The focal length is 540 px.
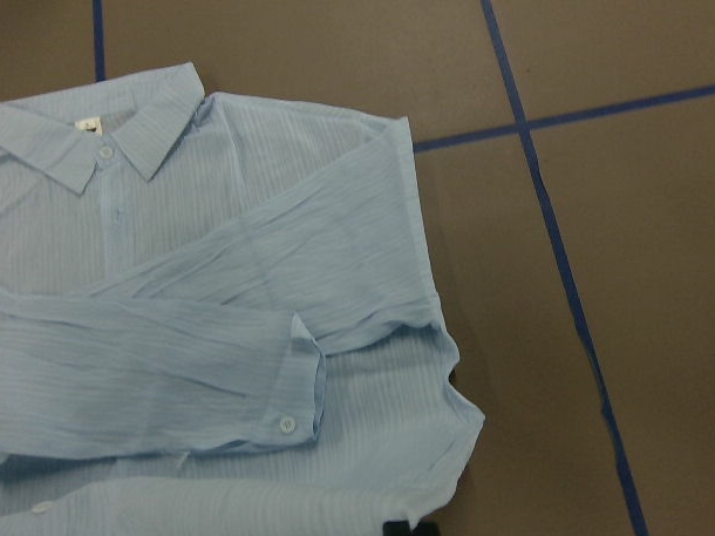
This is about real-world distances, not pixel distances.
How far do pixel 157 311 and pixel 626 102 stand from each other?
46.6 cm

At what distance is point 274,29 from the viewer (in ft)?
1.814

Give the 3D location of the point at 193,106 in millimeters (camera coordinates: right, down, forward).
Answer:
(-160, -159, 531)

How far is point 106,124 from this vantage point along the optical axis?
0.533 meters

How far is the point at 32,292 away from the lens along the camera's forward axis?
1.594ft

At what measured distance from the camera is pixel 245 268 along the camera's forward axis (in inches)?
18.84

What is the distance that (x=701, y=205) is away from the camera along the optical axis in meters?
0.467

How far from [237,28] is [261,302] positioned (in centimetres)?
29.2

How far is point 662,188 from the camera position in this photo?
18.65 inches

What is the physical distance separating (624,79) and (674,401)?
29.5 cm

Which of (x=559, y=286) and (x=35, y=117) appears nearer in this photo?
(x=559, y=286)

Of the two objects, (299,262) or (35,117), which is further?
(35,117)

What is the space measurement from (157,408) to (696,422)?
43.0cm

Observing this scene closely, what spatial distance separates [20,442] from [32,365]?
0.207 feet

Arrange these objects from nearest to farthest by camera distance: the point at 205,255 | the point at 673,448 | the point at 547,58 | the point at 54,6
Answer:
the point at 673,448 < the point at 205,255 < the point at 547,58 < the point at 54,6

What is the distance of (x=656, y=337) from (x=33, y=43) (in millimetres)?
668

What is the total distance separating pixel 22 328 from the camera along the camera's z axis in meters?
0.478

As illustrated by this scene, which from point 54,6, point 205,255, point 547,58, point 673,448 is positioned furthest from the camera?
point 54,6

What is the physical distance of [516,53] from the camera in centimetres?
52.3

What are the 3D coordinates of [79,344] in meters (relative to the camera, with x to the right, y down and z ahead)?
(-0.240, 0.066, 0.471)

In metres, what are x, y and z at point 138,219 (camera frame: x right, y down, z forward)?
(-0.200, -0.044, 0.498)

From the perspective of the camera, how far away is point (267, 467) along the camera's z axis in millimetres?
433

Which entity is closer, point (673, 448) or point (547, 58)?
point (673, 448)
